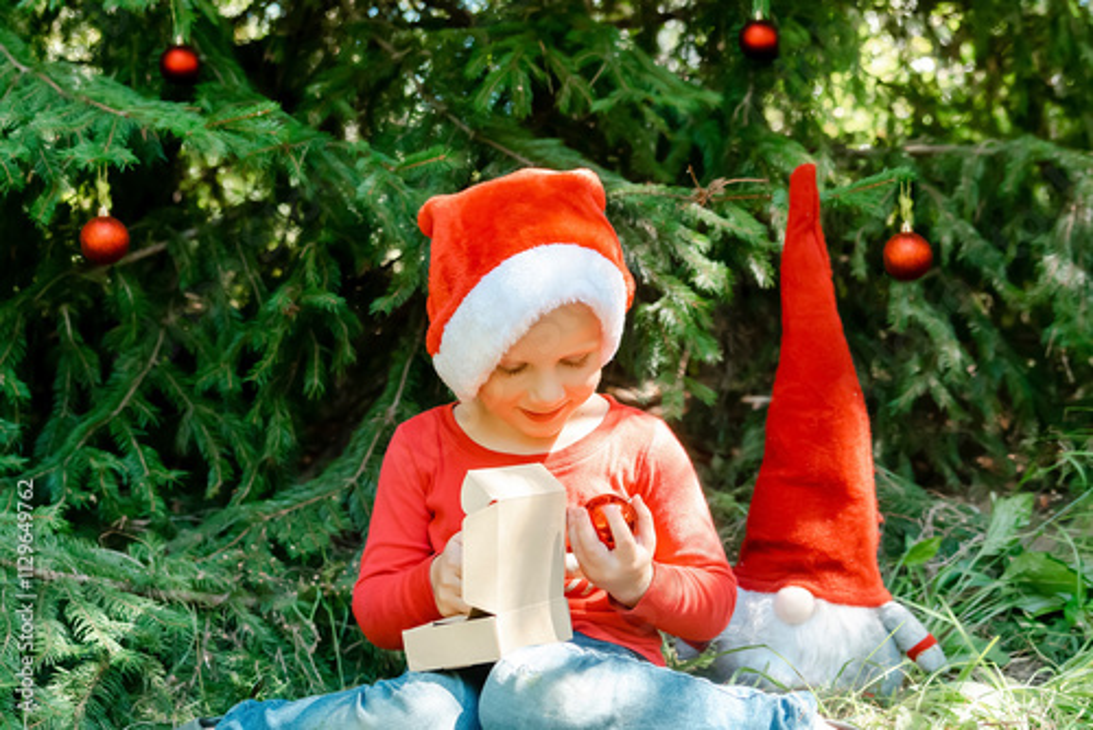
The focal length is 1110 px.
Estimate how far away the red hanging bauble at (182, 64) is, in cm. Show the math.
Endpoints: (159, 64), (200, 63)
True size ≈ 9.0 cm
Size in the image = √((200 - 159)² + (64 - 63)²) = 41 px
Distance = focal length × true size / size in the image = 1110 × 9.0 / 41 = 243.7 cm
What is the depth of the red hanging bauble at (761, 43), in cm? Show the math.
Endpoints: (762, 19), (762, 61)
True size ≈ 9.8 cm
Size in the image = 61 - 19 = 42 px
Distance = focal length × true size / size in the image = 1110 × 9.8 / 42 = 259.0 cm
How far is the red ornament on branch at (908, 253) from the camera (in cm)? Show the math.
Endpoints: (882, 257), (933, 257)
True size ≈ 11.5 cm
Size in the image = 933 - 882 = 51 px
Distance = focal length × true size / size in the image = 1110 × 11.5 / 51 = 250.3 cm
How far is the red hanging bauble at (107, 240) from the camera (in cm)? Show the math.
Endpoints: (78, 239), (130, 239)
True size ≈ 11.3 cm
Size in the image = 130 - 78 = 52 px
Distance = focal length × true size / size in the image = 1110 × 11.3 / 52 = 241.2 cm
